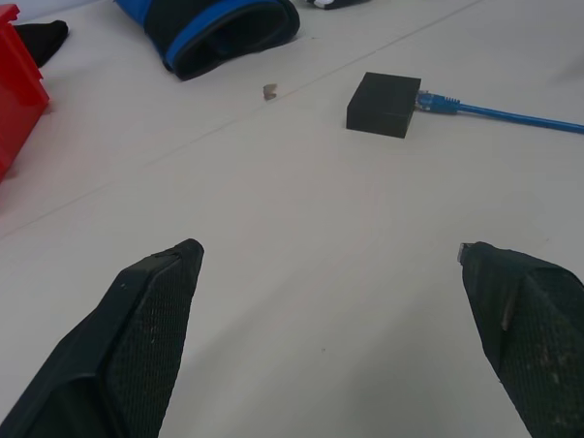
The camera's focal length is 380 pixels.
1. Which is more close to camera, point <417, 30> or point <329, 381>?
point <329, 381>
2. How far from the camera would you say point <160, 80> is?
13.6 inches
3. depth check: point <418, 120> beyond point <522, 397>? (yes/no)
yes
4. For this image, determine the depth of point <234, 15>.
12.6 inches
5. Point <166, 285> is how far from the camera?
3.1 inches
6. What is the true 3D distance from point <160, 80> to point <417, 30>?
9.9 inches
